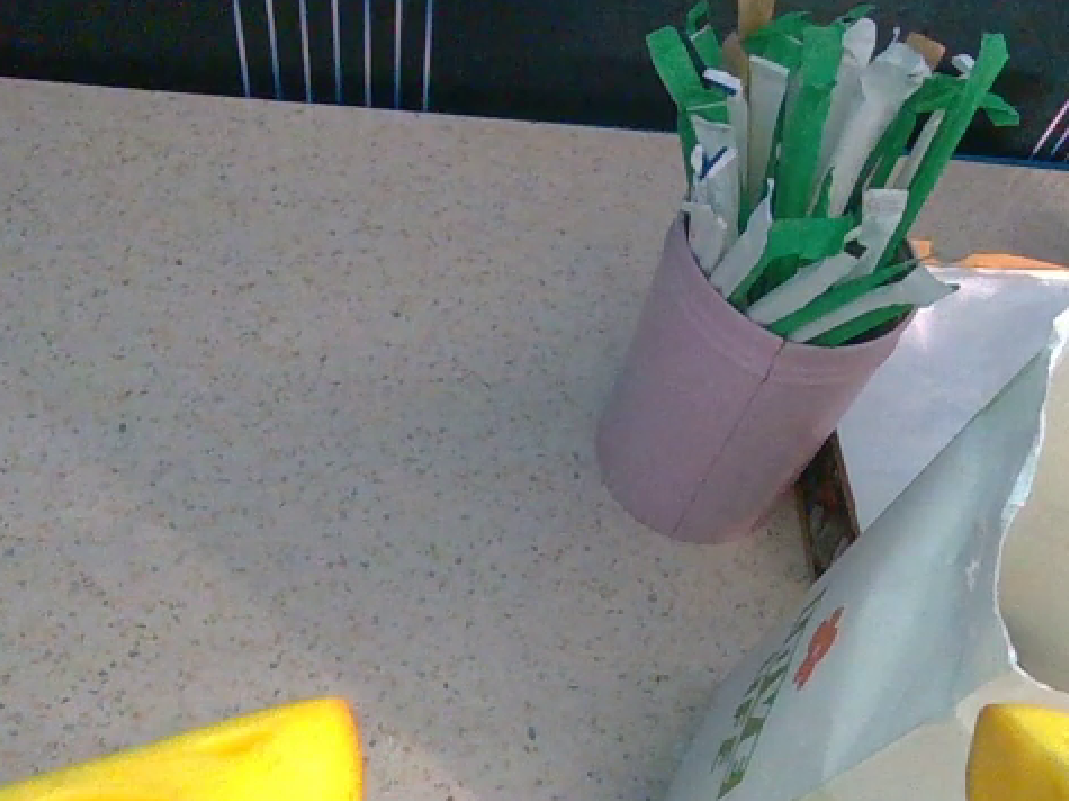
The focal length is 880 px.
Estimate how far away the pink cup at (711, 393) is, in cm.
38.7
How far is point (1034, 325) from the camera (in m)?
0.531
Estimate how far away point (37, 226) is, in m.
0.449
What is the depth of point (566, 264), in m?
0.526
